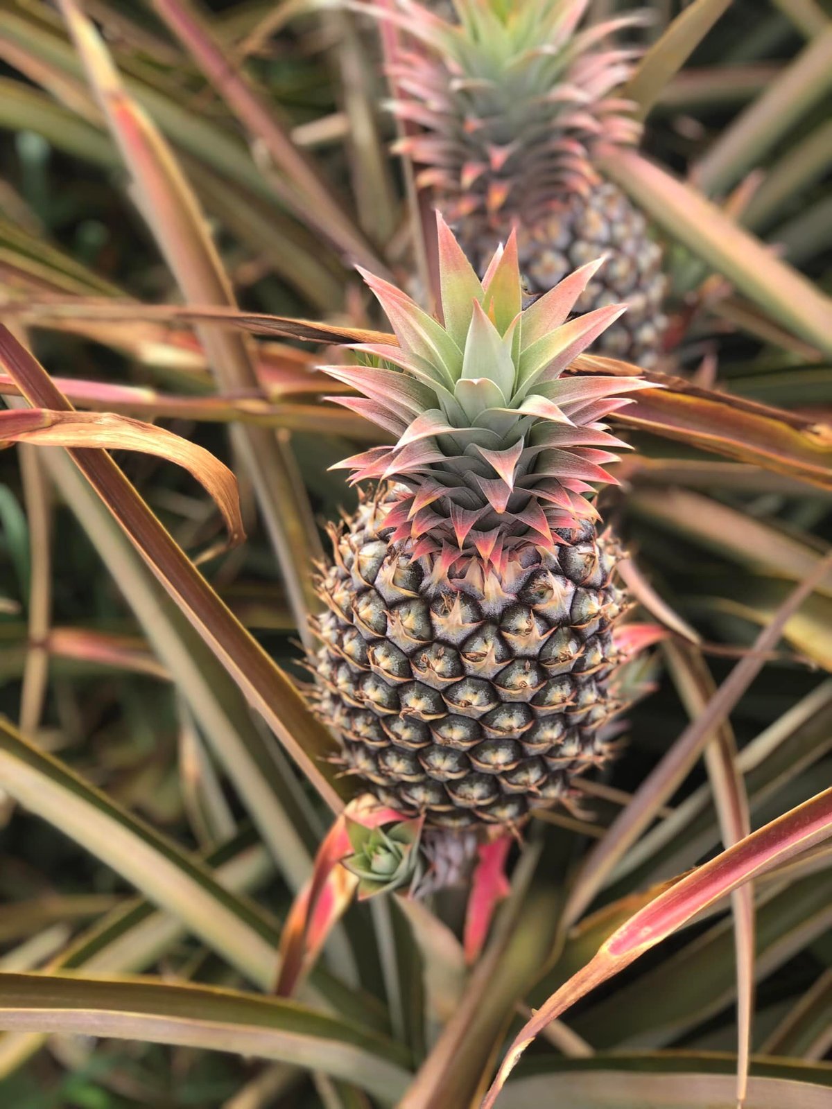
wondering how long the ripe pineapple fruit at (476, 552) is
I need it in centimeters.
Maybe 22.6 centimetres.
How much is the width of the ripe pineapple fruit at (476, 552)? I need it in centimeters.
About 10.7 centimetres, judging by the image.
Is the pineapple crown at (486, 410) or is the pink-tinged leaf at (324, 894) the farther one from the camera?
Looks like the pink-tinged leaf.
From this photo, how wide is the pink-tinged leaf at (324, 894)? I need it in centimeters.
Close to 2.1 centimetres.
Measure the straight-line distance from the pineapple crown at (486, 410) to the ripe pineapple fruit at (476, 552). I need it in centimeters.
~5.3 centimetres
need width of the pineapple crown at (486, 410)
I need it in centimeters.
I'd estimate 12.4 centimetres.
